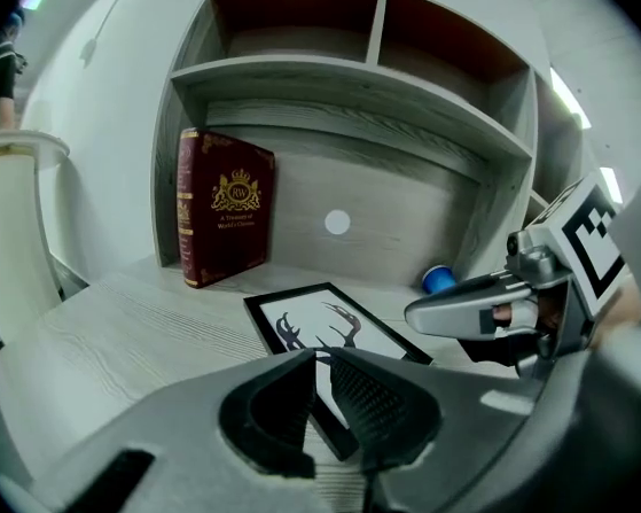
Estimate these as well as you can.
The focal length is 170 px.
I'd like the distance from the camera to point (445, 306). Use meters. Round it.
About 0.11 m from the camera.
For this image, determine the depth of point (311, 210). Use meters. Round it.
That's 0.34 m.
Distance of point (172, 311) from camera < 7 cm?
No.
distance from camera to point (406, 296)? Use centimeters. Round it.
Depth: 34 cm.
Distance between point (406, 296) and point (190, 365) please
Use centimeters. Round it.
Roughly 37 cm.
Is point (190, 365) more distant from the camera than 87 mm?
Yes.
